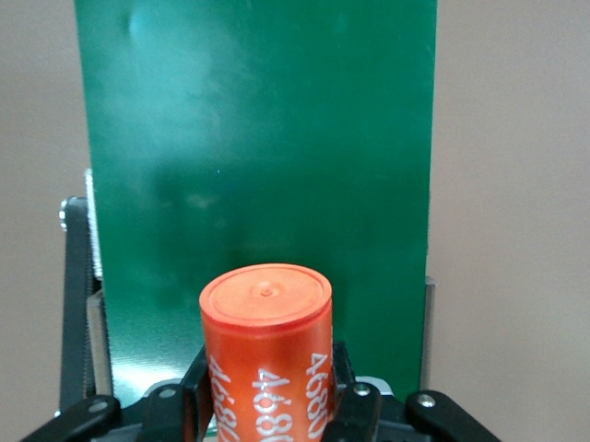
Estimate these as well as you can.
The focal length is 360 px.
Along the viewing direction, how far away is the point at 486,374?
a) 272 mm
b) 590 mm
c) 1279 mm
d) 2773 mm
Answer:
a)
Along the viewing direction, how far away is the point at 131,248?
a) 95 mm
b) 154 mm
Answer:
b)
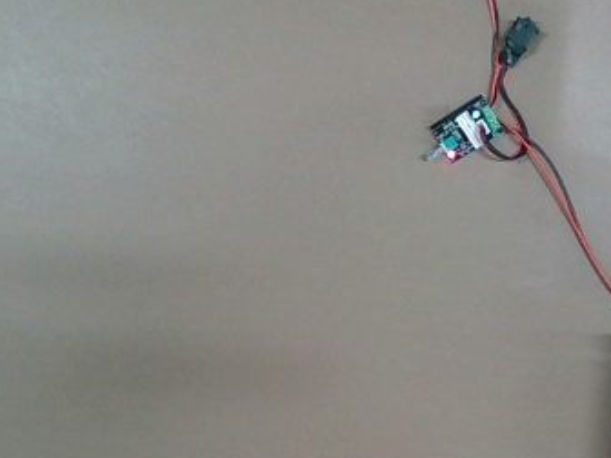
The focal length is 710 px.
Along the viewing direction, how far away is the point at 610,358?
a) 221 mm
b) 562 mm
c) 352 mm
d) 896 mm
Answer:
b)
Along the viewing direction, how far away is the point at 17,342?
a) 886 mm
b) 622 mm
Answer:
b)
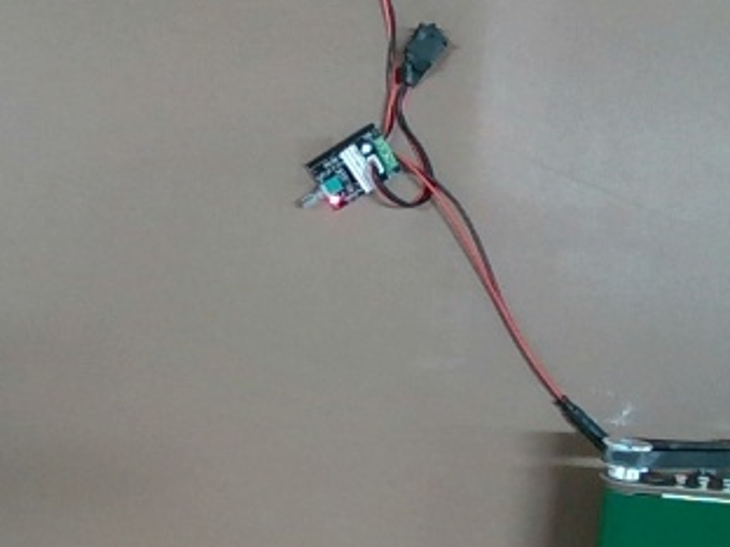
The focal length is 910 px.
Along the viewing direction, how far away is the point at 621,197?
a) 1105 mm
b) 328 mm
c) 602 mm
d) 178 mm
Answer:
c)
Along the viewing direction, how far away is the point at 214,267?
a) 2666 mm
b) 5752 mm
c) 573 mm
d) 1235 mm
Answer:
c)
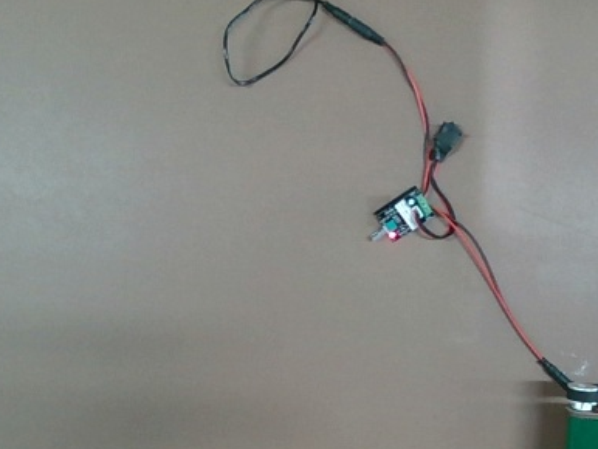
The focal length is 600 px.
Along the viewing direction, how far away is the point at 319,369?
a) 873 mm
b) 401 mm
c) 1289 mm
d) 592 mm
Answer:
d)
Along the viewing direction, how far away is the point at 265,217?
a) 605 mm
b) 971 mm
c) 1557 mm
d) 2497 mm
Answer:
a)
